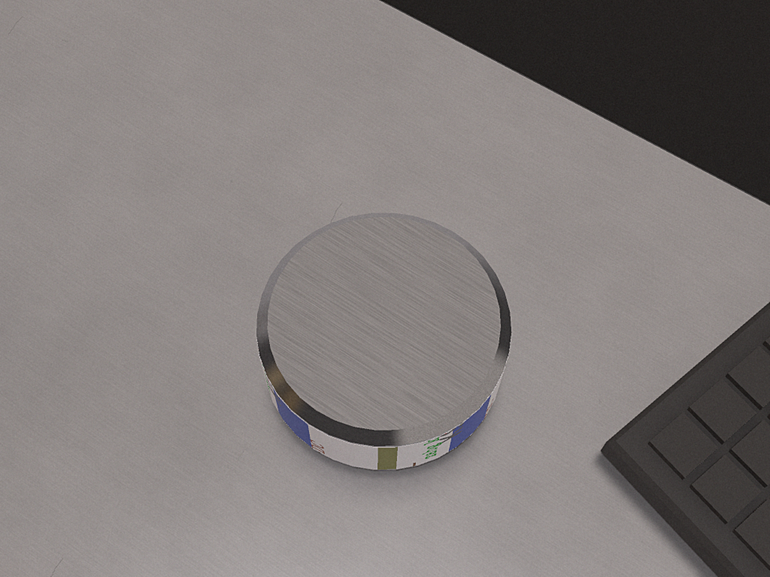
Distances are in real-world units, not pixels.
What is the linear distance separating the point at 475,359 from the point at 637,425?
2.42 inches

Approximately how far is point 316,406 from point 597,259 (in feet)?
0.423

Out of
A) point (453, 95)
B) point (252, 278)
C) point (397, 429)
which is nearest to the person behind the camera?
point (397, 429)

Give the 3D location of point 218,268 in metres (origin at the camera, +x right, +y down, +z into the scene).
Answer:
(-0.062, -0.007, 0.401)

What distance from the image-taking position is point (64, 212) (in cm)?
41.0

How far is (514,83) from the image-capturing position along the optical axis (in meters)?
0.439

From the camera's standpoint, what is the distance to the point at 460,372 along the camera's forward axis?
0.346 metres

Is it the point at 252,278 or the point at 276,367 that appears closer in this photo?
the point at 276,367

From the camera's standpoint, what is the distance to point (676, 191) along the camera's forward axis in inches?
16.42

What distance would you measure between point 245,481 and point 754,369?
0.178 meters

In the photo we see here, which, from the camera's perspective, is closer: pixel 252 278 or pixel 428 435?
pixel 428 435

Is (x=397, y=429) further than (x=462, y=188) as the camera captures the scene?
No

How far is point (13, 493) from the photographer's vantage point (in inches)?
14.29

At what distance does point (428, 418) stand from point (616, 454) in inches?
2.70

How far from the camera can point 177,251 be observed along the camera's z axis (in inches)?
15.89

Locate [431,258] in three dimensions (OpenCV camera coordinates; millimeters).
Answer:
(16, -10, 364)

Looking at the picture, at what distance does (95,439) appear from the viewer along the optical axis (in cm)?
37.1

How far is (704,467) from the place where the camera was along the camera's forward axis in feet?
1.165

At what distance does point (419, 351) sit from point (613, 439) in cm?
7.3

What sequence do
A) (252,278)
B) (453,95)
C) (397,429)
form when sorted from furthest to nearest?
1. (453,95)
2. (252,278)
3. (397,429)

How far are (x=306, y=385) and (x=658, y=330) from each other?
135 millimetres

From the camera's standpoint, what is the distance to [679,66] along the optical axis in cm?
81.0

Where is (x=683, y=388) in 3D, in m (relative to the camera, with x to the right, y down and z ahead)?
(0.102, 0.034, 0.367)
